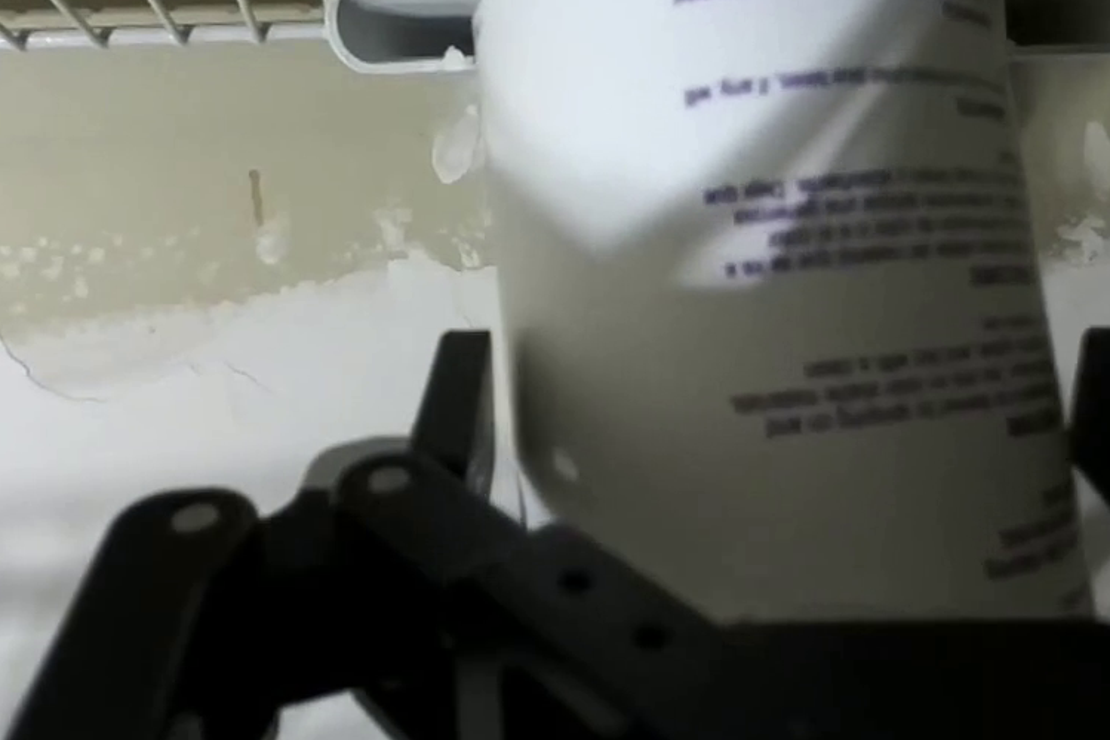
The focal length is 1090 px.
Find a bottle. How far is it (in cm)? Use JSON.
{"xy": [787, 404], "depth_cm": 13.1}
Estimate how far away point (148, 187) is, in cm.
39.0
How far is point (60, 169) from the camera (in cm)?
38.5
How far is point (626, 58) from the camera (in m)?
0.139
